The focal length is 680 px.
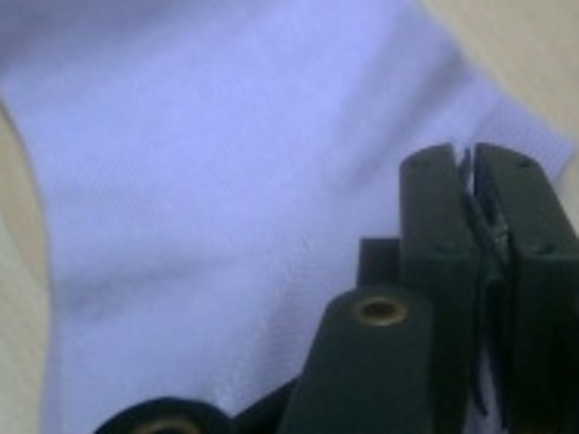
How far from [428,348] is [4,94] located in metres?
0.108

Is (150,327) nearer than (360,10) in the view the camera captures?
Yes

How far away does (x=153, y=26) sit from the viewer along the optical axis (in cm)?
12.9

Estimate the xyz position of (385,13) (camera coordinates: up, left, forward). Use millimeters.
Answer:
(40, -19, 129)

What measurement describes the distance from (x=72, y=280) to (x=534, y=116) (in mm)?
91

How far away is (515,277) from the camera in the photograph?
0.229 ft

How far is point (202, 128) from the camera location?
0.120 meters

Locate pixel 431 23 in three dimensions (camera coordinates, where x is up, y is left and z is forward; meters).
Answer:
(0.040, -0.029, 0.134)

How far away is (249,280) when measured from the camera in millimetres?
105

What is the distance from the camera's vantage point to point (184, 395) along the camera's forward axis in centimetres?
10.3

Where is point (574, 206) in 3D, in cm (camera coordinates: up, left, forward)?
(0.2, -5.6, 12.6)

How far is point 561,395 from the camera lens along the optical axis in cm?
6.9

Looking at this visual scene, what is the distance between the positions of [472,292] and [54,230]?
8.5 cm

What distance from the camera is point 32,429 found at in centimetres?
12.6

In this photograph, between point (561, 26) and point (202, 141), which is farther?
point (561, 26)

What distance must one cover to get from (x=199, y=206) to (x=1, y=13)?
0.173 feet

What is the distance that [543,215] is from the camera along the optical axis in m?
0.075

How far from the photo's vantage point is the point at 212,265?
107 millimetres

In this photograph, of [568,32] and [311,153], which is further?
[568,32]

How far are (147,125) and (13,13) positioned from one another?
1.26 inches
